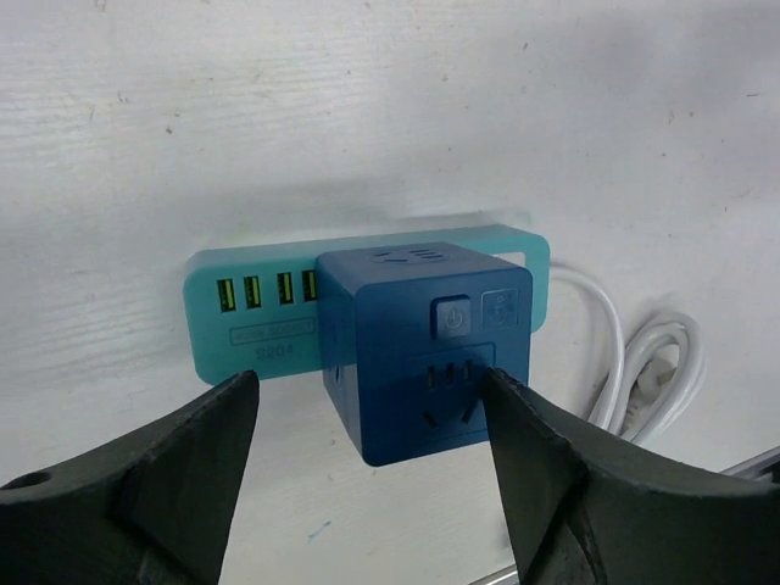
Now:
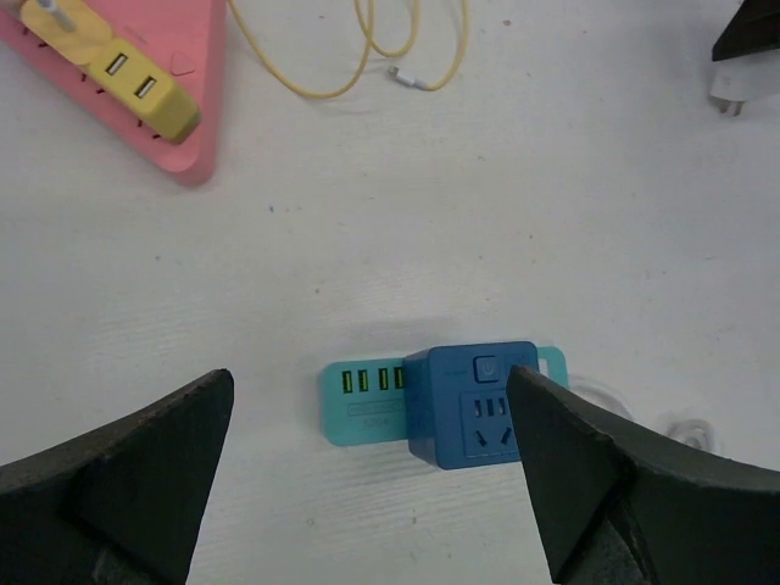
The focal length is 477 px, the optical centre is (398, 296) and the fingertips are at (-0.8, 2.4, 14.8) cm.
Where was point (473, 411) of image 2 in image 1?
[424, 381]
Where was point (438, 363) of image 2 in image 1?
[372, 309]
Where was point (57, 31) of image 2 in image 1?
out of view
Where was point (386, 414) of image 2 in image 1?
[290, 339]
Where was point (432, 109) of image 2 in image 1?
out of view
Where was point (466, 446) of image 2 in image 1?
[408, 431]
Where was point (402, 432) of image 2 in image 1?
[315, 361]
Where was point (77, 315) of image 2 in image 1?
out of view
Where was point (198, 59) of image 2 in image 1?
out of view
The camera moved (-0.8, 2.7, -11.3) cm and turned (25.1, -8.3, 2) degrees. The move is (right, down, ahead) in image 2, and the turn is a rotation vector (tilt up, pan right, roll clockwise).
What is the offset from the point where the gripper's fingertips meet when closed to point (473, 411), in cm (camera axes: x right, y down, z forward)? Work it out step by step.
In image 1: (424, 381)
Lens distortion: small
With the camera's turn undone = (424, 381) rotated by (-25.1, 8.3, -2) degrees = (516, 635)
Parallax in y = 635 - 411 = 224 px
Pixels from centre = 635 - 296 = 339 px
Depth = (focal length * move down - pixels from centre * move ahead) / parallax = (477 * 2.7 - 339 * (-11.3)) / 224 = (1287.9 - (-3830.7)) / 224 = 5118.6 / 224 = 22.9 cm
Right of the camera = (x - centre x) * depth / focal length = (473 - 398) * 22.9 / 477 = 3.6 cm
Down from the camera = (y - centre y) * depth / focal length = (411 - 296) * 22.9 / 477 = 5.5 cm
From the fingertips = (right, down, depth) - fingertips = (3.6, 5.5, 22.9) - (-0.8, 2.4, 14.8) = (4.4, 3.1, 8.1) cm
Is that point where the fingertips would close? no
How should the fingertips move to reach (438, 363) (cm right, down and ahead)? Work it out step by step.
In image 1: (372, 309)
Lens distortion: small
With the camera's turn undone = (372, 309) rotated by (-25.1, 8.3, -2) degrees = (448, 536)
Parallax in y = 536 - 363 = 173 px
Pixels from centre = 536 - 296 = 240 px
Depth = (focal length * move down - pixels from centre * move ahead) / parallax = (477 * 2.7 - 240 * (-11.3)) / 173 = (1287.9 - (-2712)) / 173 = 3999.9 / 173 = 23.1 cm
Right of the camera = (x - centre x) * depth / focal length = (438 - 398) * 23.1 / 477 = 1.9 cm
Down from the camera = (y - centre y) * depth / focal length = (363 - 296) * 23.1 / 477 = 3.2 cm
From the fingertips = (right, down, depth) - fingertips = (1.9, 3.2, 23.1) - (-0.8, 2.4, 14.8) = (2.7, 0.8, 8.3) cm
Is that point where the fingertips would close? no
